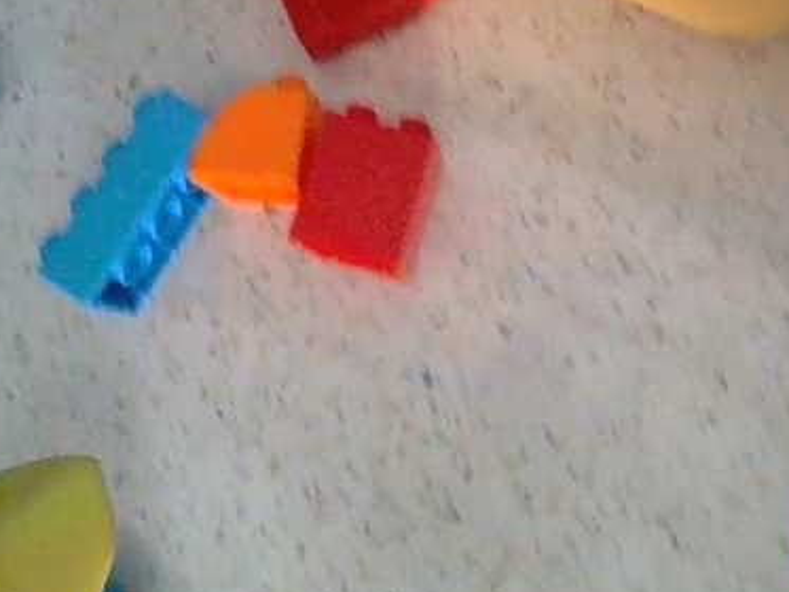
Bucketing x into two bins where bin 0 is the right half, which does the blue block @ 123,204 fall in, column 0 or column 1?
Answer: column 1
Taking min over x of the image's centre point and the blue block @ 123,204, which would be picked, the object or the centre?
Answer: the object
